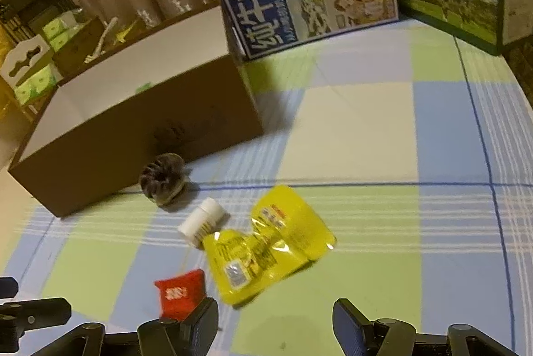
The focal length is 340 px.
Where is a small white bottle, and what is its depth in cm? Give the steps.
Position in the image: (203, 221)
Endpoints: (187, 240), (219, 203)
Span in pixels = sqrt((219 - 187)^2 + (240 - 203)^2) = 49 px
Real span ≈ 4.9 cm
Distance = focal length * real span / span in pixels = 340 * 4.9 / 49 = 34.0 cm
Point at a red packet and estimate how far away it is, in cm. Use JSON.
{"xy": [180, 291], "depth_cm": 28.6}
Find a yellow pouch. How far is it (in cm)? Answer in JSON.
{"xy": [267, 246], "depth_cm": 29.9}
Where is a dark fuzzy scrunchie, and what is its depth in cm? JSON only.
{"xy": [163, 178], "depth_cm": 39.0}
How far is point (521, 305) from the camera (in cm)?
21.2
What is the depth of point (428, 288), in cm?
24.8
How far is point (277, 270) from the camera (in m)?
0.294
